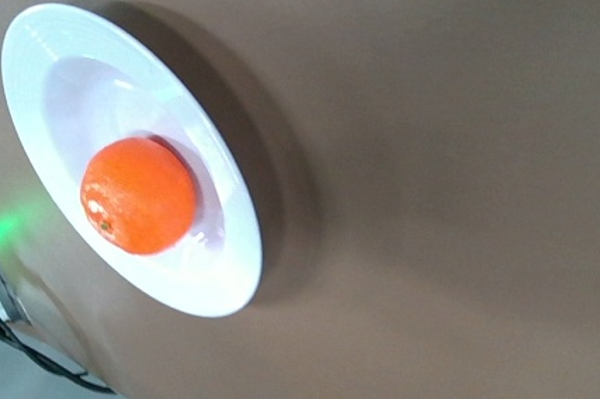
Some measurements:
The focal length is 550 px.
the orange width (real) (centimetres):
7.1
the plate depth value (centimetres):
34.4
Distance (the plate at (86, 87), the orange at (139, 200)) (centimetres):
8.7
